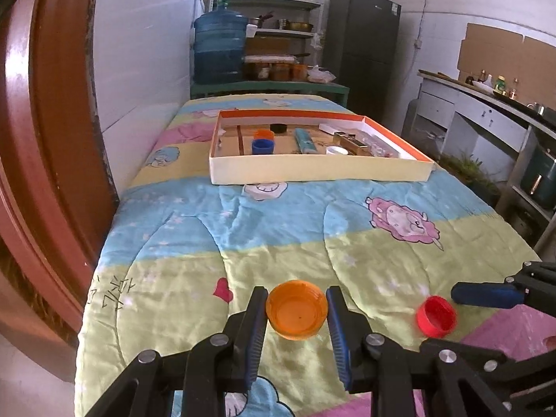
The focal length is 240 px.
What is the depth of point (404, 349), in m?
0.07
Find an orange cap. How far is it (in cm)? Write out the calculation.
Location: (295, 306)
Edge pixels: (286, 281), (308, 337)
Size in the image = sqrt((308 - 286)^2 + (337 - 281)^2) = 60 px
Real size ≈ 3.0 cm
Depth = focal length * real size / size in the image = 240 * 3.0 / 60 = 12.0 cm
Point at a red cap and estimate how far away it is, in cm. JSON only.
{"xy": [436, 317], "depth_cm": 14.8}
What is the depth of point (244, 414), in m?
0.10
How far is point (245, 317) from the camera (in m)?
0.09
